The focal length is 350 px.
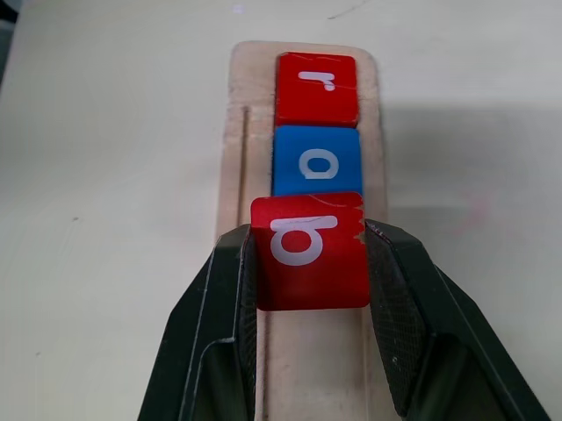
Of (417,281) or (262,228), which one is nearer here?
(417,281)

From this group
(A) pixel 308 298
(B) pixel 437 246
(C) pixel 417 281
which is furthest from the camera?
(B) pixel 437 246

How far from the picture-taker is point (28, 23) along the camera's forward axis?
0.542 feet

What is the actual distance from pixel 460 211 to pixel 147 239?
12.5 centimetres

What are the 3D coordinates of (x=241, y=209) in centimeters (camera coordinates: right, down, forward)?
(-1.4, -0.1, 13.2)

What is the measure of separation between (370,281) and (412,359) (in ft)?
0.094

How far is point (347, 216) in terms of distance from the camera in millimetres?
97

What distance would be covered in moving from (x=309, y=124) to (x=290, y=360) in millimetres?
87

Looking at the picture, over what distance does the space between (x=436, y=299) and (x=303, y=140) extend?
80 millimetres

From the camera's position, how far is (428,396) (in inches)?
2.50

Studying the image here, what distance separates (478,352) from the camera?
0.057 meters

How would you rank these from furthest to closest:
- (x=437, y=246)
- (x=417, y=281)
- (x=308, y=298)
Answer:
(x=437, y=246)
(x=308, y=298)
(x=417, y=281)

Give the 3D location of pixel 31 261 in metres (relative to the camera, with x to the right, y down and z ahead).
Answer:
(-0.095, 0.020, 0.133)

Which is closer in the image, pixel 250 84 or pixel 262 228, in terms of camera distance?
pixel 262 228

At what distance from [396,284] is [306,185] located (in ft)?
0.194

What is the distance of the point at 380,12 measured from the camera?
17.0cm

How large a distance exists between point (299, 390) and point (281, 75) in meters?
0.117

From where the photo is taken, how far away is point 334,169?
126 mm

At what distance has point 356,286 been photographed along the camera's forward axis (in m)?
0.092

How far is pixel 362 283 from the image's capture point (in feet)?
0.303

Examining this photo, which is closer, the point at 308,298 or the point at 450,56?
the point at 308,298

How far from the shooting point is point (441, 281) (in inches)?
2.65

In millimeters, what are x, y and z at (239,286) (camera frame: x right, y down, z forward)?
(-7, 15, 68)
